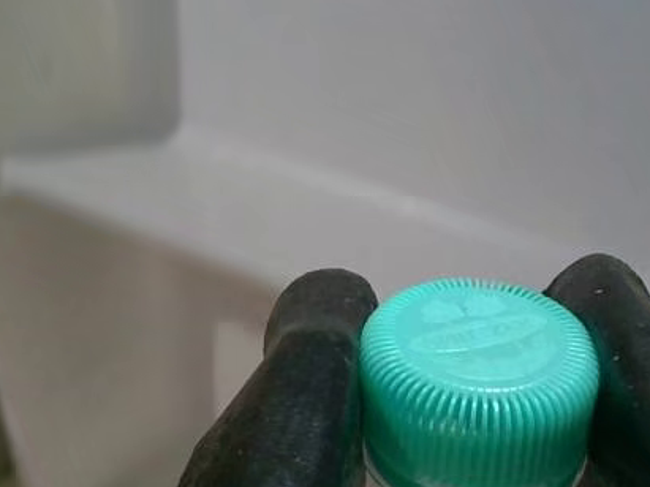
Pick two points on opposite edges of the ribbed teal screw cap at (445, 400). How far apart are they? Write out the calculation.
Real size: about 2.5 cm
Endpoints: (366, 400), (593, 400)
Size in pixels = 593 - 366 = 227 px
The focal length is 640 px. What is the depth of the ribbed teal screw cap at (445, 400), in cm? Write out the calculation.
Distance from the camera = focal length * real size / size in pixels = 640 * 2.5 / 227 = 7.0 cm
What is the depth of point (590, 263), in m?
0.10
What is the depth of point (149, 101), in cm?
26.7
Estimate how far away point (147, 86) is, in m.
0.27
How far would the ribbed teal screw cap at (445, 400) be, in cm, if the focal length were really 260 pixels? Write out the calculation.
Distance from the camera = focal length * real size / size in pixels = 260 * 2.5 / 227 = 2.9 cm
